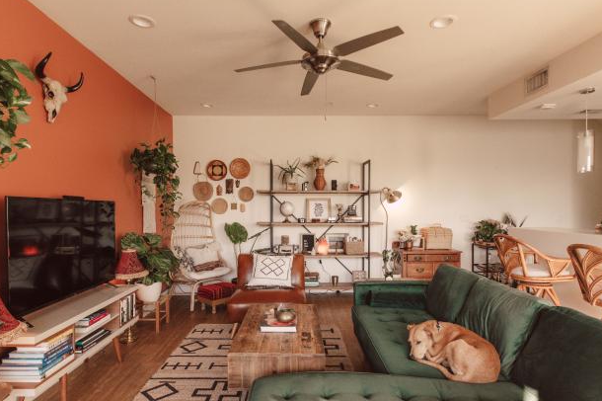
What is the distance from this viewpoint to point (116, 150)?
357 centimetres

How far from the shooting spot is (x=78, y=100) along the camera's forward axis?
9.70ft

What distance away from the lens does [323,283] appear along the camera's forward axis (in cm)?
515

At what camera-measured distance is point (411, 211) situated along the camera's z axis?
18.0 ft

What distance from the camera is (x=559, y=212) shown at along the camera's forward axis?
18.1ft

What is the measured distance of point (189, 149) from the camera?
5378 mm

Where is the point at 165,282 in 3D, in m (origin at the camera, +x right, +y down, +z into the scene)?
(-1.51, 0.92, 3.68)

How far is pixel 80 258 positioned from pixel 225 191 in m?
2.82

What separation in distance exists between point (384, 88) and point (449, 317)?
2765mm

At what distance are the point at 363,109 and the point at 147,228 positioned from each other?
344 cm

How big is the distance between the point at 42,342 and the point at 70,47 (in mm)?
2349

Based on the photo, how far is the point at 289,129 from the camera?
543cm

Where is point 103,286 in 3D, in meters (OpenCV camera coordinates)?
(-1.81, 0.79, 3.01)

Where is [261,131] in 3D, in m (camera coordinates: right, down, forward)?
(-0.64, -1.07, 5.42)

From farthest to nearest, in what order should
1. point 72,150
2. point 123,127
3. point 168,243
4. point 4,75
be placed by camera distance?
1. point 168,243
2. point 123,127
3. point 72,150
4. point 4,75

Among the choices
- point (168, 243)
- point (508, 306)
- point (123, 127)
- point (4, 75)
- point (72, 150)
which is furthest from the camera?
point (168, 243)

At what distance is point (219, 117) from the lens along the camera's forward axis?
213 inches

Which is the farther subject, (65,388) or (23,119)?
(65,388)

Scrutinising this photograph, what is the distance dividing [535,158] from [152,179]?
5.72 meters

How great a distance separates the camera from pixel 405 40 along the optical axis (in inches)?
118

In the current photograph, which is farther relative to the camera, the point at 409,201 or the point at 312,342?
the point at 409,201

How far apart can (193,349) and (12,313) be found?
156 centimetres

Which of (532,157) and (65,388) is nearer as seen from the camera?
(65,388)
